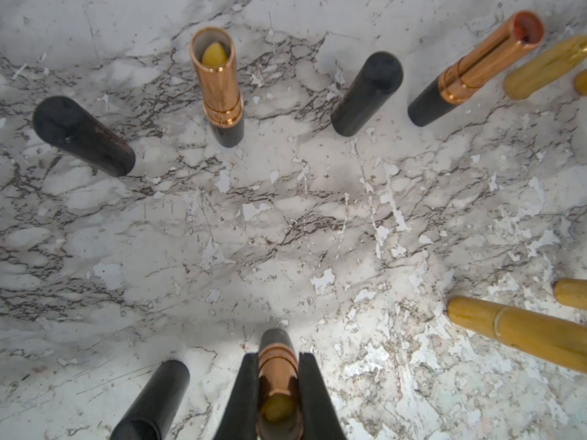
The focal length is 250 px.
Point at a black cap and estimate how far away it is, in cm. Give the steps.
Location: (380, 75)
Edges: (351, 85), (382, 104)
Size in pixels = √((382 − 351)² + (104 − 85)²) = 36 px
Actual size ≈ 1.8 cm
Depth = focal length × actual size / size in pixels = 250 × 1.8 / 36 = 12.5 cm
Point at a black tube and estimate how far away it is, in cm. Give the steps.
Location: (65, 125)
Edges: (74, 156), (94, 118)
Size in pixels = √((94 − 74)² + (156 − 118)²) = 43 px
Actual size ≈ 1.8 cm
Depth = focal length × actual size / size in pixels = 250 × 1.8 / 43 = 10.5 cm
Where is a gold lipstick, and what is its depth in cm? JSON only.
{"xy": [557, 340], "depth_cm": 10.5}
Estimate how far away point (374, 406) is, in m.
0.150
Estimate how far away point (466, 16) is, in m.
0.174
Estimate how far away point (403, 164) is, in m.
0.162
